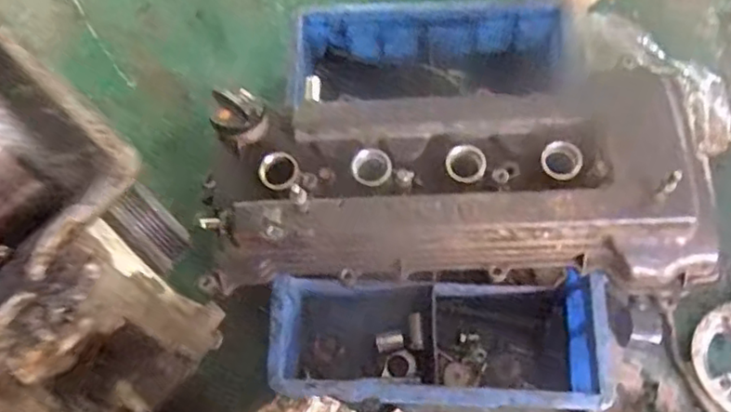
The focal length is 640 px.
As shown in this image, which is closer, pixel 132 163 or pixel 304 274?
pixel 132 163

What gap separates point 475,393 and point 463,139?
267 millimetres

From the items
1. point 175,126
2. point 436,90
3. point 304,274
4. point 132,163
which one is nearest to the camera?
point 132,163

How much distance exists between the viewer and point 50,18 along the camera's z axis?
34.15 inches

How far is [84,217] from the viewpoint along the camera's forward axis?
218 mm

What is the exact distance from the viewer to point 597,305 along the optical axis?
605mm

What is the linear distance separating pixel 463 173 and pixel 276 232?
0.594 ft

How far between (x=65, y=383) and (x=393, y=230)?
287mm

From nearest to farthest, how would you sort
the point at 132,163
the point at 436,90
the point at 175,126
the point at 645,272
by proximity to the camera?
the point at 132,163, the point at 645,272, the point at 436,90, the point at 175,126

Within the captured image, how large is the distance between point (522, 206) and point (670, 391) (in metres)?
0.286

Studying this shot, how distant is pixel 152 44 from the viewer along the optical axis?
86.0cm

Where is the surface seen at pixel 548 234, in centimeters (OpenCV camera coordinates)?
(16.2, 2.6, 57.2)

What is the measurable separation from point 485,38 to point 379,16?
12.9 cm

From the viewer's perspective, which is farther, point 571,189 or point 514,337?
point 514,337

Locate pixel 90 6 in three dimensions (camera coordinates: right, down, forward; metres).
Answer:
(-0.378, -0.274, 0.884)

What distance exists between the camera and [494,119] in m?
0.605

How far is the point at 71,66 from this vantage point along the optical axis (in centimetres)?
84.1

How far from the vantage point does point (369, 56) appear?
2.540 ft

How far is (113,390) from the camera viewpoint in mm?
510

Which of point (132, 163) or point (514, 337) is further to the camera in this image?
point (514, 337)

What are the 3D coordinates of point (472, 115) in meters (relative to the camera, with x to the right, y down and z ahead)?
(0.101, -0.085, 0.608)

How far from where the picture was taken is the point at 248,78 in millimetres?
840

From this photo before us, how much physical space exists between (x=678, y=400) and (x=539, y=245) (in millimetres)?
246
